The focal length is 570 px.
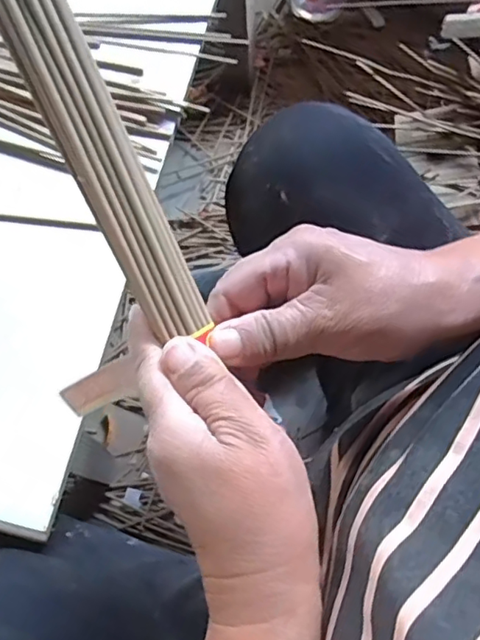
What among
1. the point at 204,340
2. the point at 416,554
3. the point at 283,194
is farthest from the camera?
the point at 283,194

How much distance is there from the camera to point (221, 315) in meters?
0.26

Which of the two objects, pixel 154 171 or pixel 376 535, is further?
pixel 154 171

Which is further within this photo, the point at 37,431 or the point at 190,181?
the point at 190,181

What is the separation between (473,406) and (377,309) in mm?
52

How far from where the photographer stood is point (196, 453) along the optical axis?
21.0 centimetres

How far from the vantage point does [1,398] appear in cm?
39.1

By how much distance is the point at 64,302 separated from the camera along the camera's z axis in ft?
1.32

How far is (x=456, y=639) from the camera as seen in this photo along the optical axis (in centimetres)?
15.9

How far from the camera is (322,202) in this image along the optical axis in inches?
16.72

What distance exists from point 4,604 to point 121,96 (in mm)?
371

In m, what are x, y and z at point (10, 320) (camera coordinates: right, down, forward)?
(-0.164, 0.002, 0.406)

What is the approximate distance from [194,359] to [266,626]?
10.4cm

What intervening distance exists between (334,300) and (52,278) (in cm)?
24.1

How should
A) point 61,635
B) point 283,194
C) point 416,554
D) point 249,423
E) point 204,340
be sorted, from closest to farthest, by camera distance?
point 416,554, point 249,423, point 204,340, point 61,635, point 283,194

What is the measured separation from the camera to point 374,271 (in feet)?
0.79

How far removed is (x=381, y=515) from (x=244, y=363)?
83 millimetres

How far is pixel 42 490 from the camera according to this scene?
14.61 inches

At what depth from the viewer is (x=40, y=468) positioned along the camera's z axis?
375 mm

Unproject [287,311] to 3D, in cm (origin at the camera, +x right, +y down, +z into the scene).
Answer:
(2.0, -0.2, 24.7)

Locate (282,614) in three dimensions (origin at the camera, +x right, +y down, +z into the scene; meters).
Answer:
(0.015, 0.107, 0.197)

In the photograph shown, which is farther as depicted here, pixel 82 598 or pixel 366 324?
pixel 82 598

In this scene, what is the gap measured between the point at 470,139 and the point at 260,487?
1.903 feet
